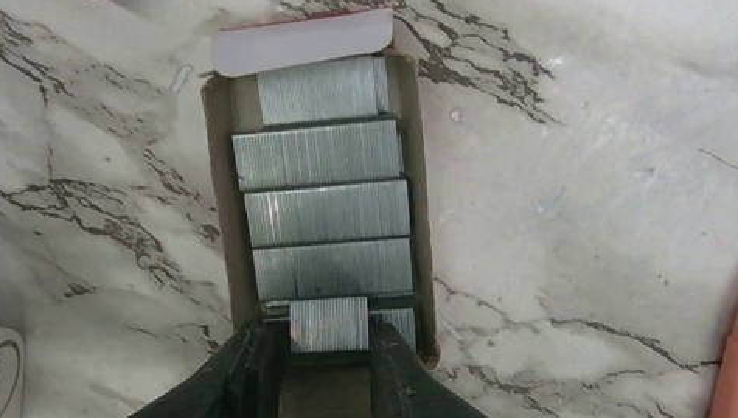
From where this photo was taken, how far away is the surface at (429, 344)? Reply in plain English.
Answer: The camera is separated from the surface at (429, 344) by 15.3cm.
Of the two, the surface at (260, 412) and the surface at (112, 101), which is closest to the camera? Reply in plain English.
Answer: Comparing the surface at (260, 412) and the surface at (112, 101), the smaller distance from the camera belongs to the surface at (260, 412).
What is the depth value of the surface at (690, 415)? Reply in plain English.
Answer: The distance between the lens and the surface at (690, 415) is 16.2cm.
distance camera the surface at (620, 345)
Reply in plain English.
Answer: The camera is separated from the surface at (620, 345) by 15.8cm.
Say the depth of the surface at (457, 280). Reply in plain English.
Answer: The scene depth at the surface at (457, 280) is 15.4cm.
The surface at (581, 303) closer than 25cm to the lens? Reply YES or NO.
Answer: YES.
